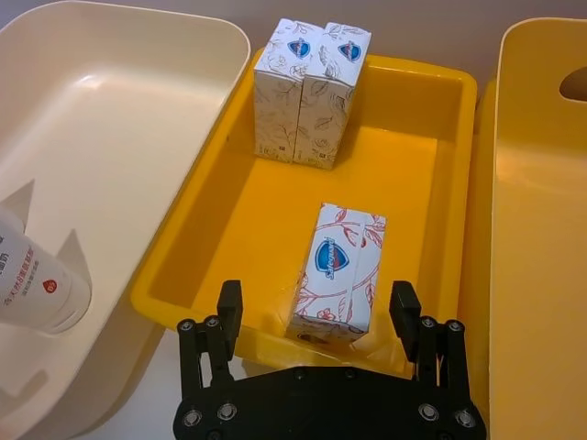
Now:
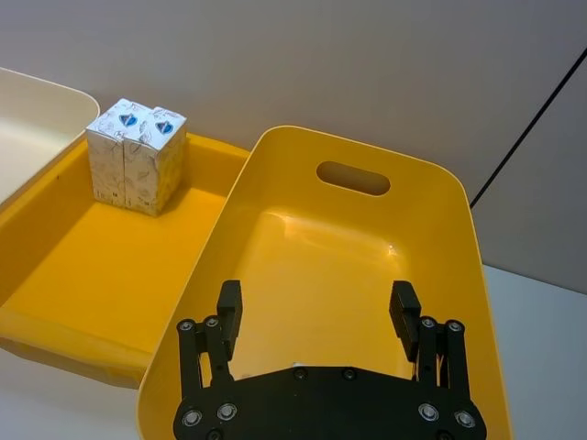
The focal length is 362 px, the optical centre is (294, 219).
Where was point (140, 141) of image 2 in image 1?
[327, 77]
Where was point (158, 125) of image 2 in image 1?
[341, 49]
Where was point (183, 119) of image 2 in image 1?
[368, 35]
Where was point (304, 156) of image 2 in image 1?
[548, 64]
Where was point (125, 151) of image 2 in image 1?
[303, 93]
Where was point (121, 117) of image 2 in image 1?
[290, 46]
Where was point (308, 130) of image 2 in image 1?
[570, 20]
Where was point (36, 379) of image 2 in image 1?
hidden
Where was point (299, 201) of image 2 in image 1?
[517, 130]
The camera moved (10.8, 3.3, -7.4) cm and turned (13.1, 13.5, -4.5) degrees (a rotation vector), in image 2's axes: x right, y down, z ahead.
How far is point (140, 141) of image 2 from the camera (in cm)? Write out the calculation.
Same point in image 1: (327, 77)
Lens distortion: small
With the camera's turn undone = (327, 77) rotated by (-13.1, -13.5, 4.5) degrees = (249, 166)
Parallax in x = 249 - 140 = 109 px
Pixels from centre = 249 - 294 = -45 px
Depth = (focal length * move right - pixels from centre * move ahead) / parallax = (362 * 10.8 - (-45) * (-7.4)) / 109 = (3909.6 - 333) / 109 = 3576.6 / 109 = 32.8 cm
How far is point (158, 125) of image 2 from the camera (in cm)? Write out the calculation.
Same point in image 1: (341, 49)
Lens distortion: small
With the camera's turn undone = (341, 49) rotated by (-13.1, -13.5, 4.5) degrees = (264, 143)
Parallax in x = 264 - 158 = 106 px
Pixels from centre = 264 - 294 = -30 px
Depth = (focal length * move right - pixels from centre * move ahead) / parallax = (362 * 10.8 - (-30) * (-7.4)) / 106 = (3909.6 - 222) / 106 = 3687.6 / 106 = 34.8 cm
